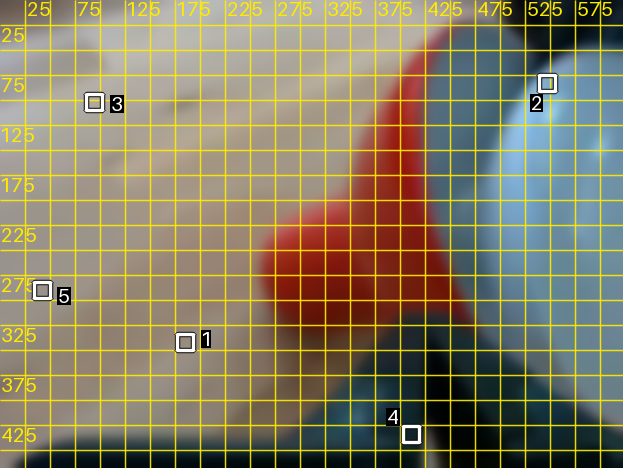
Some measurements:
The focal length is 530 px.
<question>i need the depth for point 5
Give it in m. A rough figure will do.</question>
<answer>Approximately 0.22 m.</answer>
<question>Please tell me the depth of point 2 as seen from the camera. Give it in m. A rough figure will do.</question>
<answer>Roughly 0.13 m.</answer>
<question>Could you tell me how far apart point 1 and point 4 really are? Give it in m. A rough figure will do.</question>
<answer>Around 0.18 m.</answer>
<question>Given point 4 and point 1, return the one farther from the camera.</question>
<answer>point 1</answer>
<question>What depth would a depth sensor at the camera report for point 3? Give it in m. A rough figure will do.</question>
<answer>Approximately 0.26 m.</answer>
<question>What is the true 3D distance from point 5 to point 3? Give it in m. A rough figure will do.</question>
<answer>Around 0.10 m.</answer>
